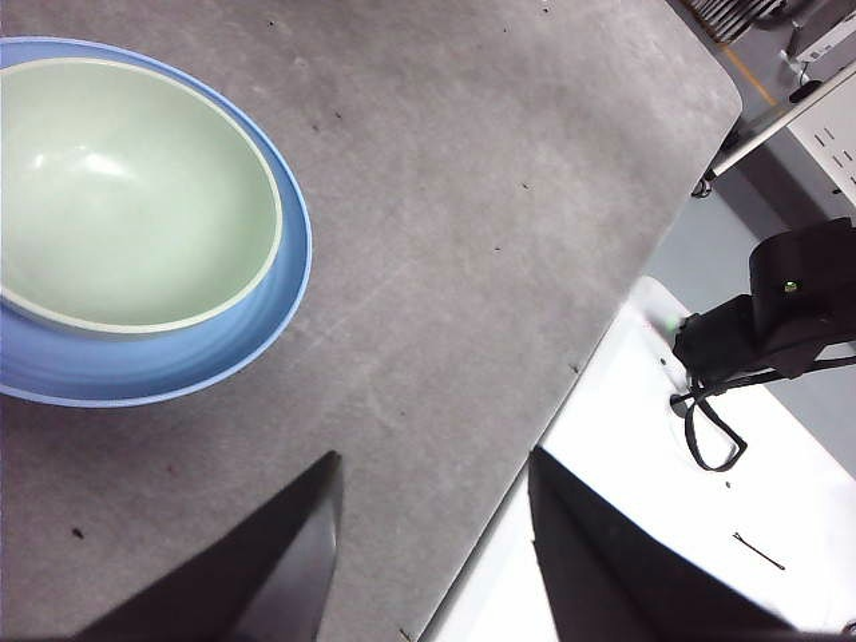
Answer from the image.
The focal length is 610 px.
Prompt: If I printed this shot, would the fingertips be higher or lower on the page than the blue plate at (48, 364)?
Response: lower

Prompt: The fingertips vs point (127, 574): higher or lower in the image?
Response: higher

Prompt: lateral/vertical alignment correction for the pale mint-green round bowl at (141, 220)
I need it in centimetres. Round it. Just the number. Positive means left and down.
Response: [+14, -1]

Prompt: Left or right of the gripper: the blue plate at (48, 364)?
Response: left

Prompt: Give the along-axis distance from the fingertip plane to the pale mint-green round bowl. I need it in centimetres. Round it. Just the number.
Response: 19

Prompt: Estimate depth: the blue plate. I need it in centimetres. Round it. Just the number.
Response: 23

